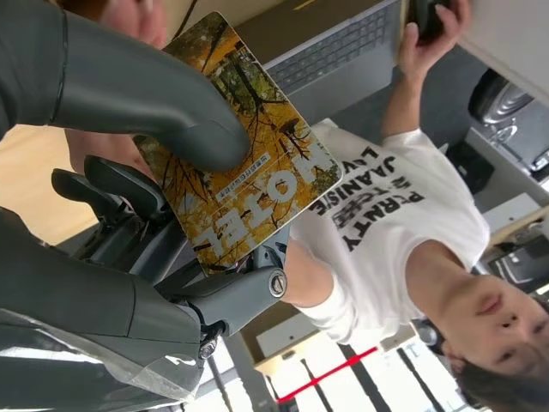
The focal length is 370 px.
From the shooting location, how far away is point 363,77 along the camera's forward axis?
0.646 meters

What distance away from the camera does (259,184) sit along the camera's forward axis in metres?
0.127

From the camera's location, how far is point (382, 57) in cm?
63.1

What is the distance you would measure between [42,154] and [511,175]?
284.6 centimetres

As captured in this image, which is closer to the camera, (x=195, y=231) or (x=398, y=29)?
(x=195, y=231)

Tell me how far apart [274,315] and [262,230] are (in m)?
2.465

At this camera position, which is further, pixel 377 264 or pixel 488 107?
pixel 488 107

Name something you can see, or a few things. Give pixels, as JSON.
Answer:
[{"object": "room key", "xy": [247, 164]}]

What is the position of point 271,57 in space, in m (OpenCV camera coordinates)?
(-0.003, -0.107, 0.268)

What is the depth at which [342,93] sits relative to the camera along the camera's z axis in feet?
2.142

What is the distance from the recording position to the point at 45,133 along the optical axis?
448 millimetres

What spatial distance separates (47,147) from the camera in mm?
464

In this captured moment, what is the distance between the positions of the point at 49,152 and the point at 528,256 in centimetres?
315.3

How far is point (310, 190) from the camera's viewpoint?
12.3 centimetres

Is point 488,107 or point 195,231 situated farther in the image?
point 488,107

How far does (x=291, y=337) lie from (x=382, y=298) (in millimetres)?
1783

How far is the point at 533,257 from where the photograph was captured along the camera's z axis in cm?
275.8

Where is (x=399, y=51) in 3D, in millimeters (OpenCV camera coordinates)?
(209, -260, 646)
